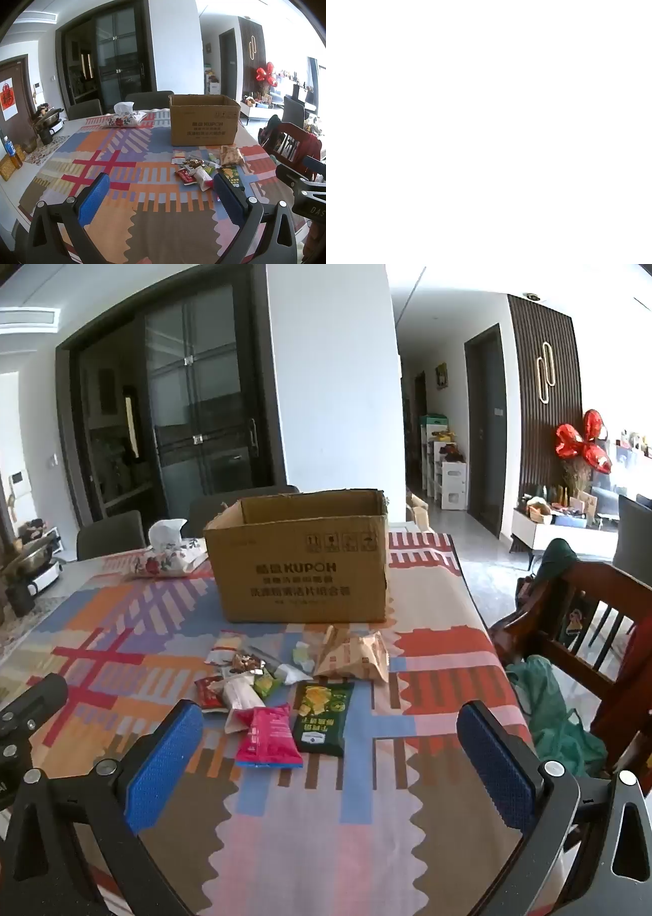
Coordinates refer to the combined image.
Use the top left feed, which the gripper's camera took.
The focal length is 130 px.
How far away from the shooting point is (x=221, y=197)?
84 millimetres

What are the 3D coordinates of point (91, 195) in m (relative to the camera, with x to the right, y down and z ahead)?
(-0.049, 0.041, 0.071)

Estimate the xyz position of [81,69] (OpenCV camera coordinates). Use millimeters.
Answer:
(-2122, -1842, 2477)

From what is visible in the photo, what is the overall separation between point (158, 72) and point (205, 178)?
139.8cm

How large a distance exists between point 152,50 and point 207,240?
1.616m

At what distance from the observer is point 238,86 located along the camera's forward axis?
7.112 ft

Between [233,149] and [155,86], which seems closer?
[233,149]

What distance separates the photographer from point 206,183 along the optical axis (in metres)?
0.265

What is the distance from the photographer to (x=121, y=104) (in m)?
0.609

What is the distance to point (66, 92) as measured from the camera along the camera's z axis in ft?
4.979

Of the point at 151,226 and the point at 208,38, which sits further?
the point at 208,38

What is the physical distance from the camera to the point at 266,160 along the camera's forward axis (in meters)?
0.306

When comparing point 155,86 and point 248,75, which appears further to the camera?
point 248,75

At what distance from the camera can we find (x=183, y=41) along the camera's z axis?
3.722 feet

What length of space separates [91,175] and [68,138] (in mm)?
428

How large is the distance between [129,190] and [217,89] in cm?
376.5

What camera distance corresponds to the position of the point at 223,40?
90.23 inches

